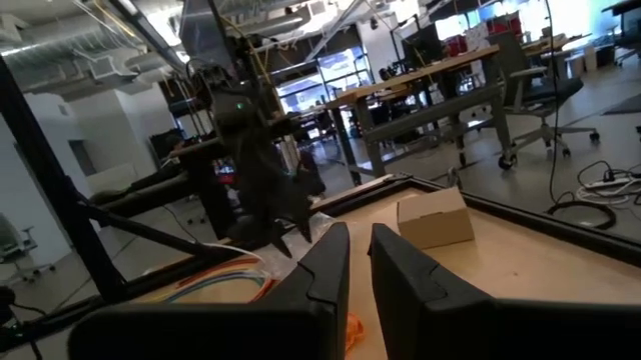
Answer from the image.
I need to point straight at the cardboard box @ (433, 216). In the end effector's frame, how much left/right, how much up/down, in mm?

154 millimeters right, 165 millimeters down

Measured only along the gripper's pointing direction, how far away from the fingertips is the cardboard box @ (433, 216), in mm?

around 344 millimeters

